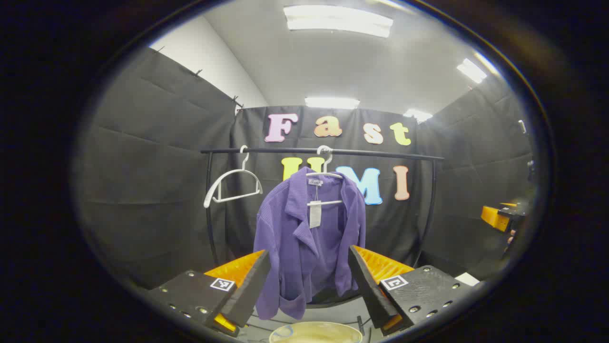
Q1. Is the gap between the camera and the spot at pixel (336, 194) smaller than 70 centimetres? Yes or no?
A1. Yes.

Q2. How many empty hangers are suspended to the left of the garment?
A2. There is one empty hanger to the left of the garment.

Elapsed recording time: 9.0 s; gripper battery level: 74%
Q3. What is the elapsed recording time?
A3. The elapsed recording time is 9.0 s.

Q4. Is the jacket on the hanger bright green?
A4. No, it is purple.

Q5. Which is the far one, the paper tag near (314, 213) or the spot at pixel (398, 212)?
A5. spot at pixel (398, 212)

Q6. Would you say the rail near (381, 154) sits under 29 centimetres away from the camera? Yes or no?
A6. No.

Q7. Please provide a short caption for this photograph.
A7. Gripper facing a jacket on a clothes rack

